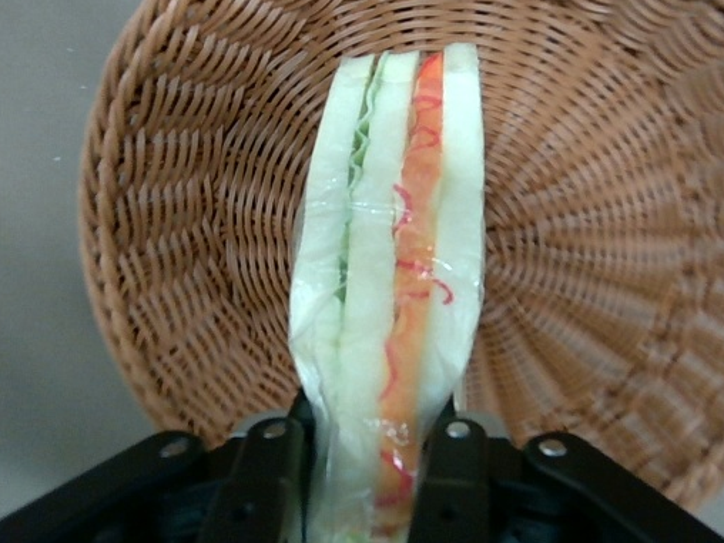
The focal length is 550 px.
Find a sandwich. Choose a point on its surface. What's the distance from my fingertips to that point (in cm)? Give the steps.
Where the fingertips would meet: at (383, 387), depth ≈ 16.3 cm
Sandwich: at (389, 274), depth ≈ 13.9 cm
Forward = object depth - fingertip depth = 13.9 - 16.3 = -2.4 cm
Right of the fingertips ≈ 0.3 cm
Down from the fingertips ≈ -3.6 cm
Straight-line distance = √(forward² + right² + down²) = √((-2.4)² + 0.3² + (-3.6)²) = 4.3 cm
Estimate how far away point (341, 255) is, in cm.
14.1
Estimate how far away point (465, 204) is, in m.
0.146
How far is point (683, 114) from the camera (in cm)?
23.1
